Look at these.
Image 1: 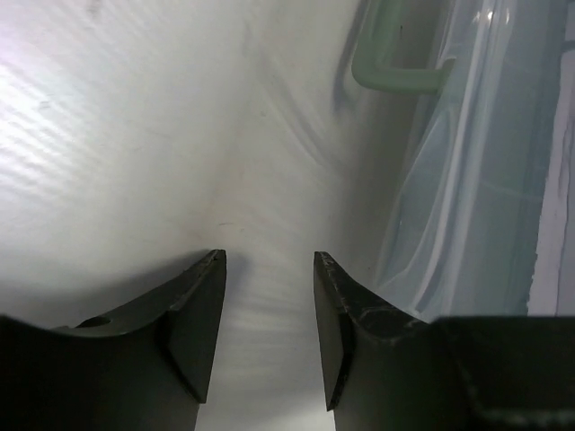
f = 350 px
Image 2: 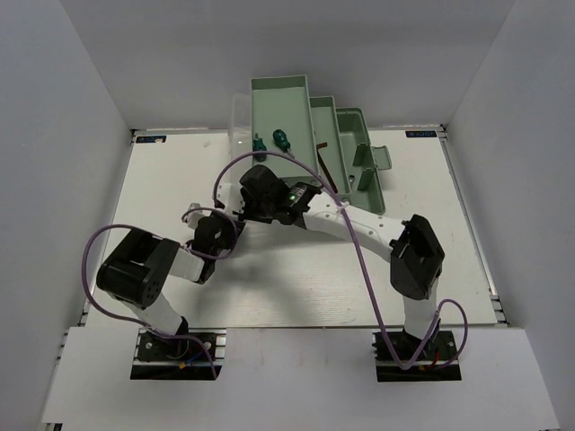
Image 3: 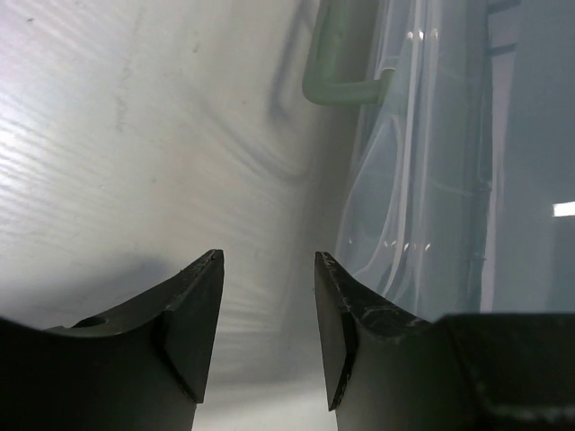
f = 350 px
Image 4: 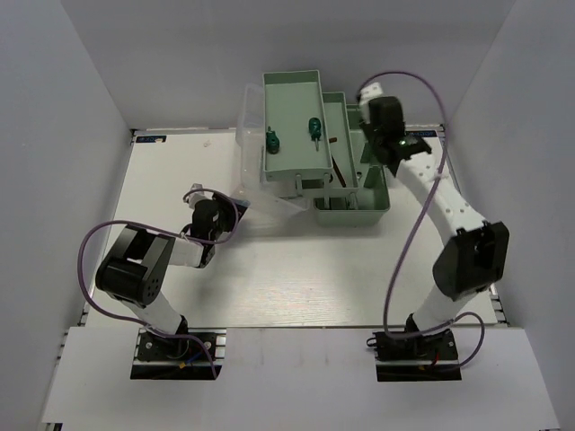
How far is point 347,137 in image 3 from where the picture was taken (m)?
0.34 m

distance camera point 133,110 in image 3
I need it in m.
0.15 m

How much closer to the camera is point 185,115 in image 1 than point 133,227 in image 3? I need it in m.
0.03 m

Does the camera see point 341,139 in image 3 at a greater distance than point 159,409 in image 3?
yes

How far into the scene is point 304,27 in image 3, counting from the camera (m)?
0.27 m

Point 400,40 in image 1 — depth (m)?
0.29 m

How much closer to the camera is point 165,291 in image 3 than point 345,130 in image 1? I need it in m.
0.14 m

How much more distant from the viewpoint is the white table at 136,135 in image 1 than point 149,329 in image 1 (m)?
0.04 m

